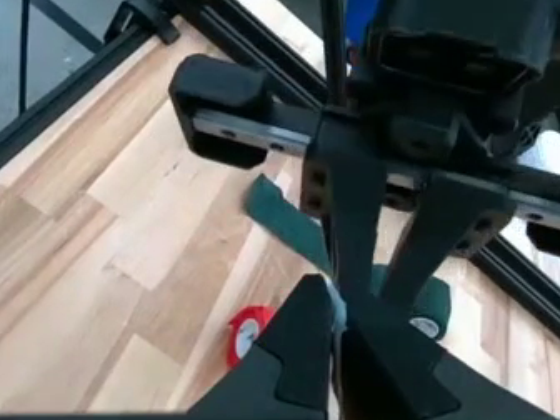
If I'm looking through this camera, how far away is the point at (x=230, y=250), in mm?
It's about 465 mm away.
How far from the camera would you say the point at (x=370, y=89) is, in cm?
Depth: 18.9 cm.
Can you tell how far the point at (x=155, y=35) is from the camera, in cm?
Somewhere near 54.9 cm.
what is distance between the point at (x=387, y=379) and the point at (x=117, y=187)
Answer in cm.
~38.9 cm
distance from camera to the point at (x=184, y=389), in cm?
The camera is 37.6 cm from the point at (x=184, y=389).
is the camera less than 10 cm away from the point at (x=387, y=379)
Yes.
